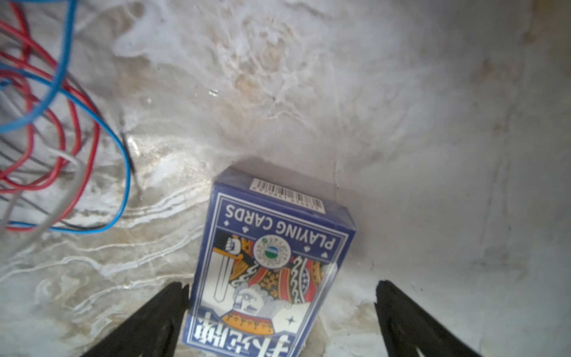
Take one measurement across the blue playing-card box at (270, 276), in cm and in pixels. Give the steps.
Actual size ≈ 5.8 cm
Edge pixels: (200, 253), (325, 294)
Apparent size = sqrt((325 - 200)^2 + (294 - 253)^2) = 132 px
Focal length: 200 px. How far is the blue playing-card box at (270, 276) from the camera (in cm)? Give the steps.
Depth = focal length * actual size / apparent size = 200 * 5.8 / 132 = 8.8 cm
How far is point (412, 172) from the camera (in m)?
0.09
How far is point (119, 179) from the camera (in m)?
0.10
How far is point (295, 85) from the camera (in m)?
0.08
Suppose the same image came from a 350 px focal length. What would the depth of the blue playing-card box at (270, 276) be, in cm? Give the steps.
Depth = focal length * actual size / apparent size = 350 * 5.8 / 132 = 15.4 cm
